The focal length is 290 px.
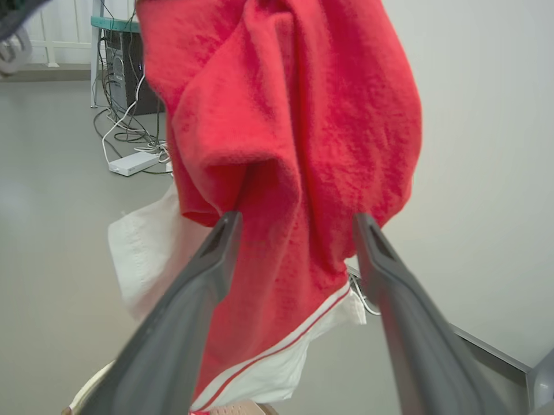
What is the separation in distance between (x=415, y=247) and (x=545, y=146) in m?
0.331

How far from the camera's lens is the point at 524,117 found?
1.504 feet

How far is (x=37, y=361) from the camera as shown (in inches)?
21.88

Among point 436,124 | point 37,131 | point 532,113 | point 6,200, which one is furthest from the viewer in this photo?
point 37,131

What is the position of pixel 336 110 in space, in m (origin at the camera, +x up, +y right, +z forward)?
(0.044, 0.026, 0.125)

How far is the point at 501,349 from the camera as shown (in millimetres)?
616

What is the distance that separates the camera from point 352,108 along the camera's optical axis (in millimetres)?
124

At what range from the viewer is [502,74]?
0.459 meters

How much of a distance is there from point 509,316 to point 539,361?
127mm

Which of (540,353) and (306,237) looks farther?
(540,353)

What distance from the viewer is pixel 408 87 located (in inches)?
4.55

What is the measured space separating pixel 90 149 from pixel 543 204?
1.649 m

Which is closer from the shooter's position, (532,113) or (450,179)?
(532,113)

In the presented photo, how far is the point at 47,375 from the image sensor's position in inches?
21.03

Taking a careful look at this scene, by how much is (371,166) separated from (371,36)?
5.6 cm

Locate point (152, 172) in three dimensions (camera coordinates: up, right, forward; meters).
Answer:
(0.153, -0.546, 1.275)

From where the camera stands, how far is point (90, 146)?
1390 millimetres
